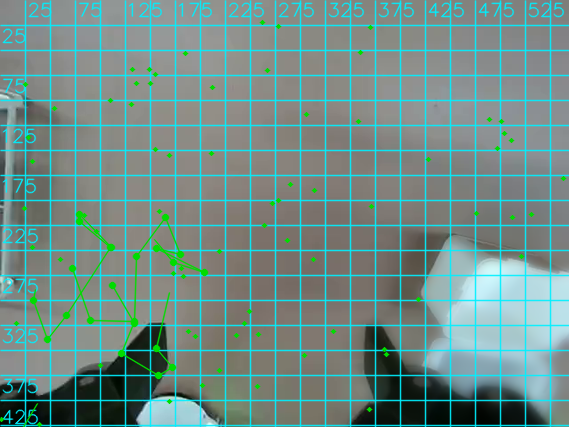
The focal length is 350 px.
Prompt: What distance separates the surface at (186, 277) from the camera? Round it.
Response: 58 cm.

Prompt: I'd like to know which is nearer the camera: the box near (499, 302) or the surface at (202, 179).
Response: The surface at (202, 179), it seems.

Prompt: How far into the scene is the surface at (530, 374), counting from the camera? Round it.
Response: It's 62 cm away.

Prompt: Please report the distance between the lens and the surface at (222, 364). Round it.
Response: That's 66 cm.

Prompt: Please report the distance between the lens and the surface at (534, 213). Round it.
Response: 60 cm from the camera.

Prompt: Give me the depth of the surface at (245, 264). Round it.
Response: 59 cm, roughly.

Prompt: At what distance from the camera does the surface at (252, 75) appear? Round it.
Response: The depth is 48 cm.

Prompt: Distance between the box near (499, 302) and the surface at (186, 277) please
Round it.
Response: Best guess: 58 cm.

